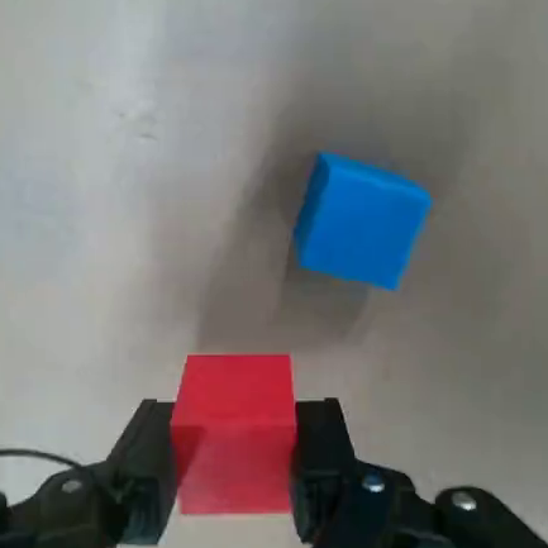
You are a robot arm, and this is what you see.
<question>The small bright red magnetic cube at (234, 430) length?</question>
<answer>roughly 0.044 m</answer>
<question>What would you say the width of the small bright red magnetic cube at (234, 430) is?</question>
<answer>roughly 0.031 m</answer>
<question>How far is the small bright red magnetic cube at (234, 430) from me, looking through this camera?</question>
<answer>roughly 0.124 m</answer>
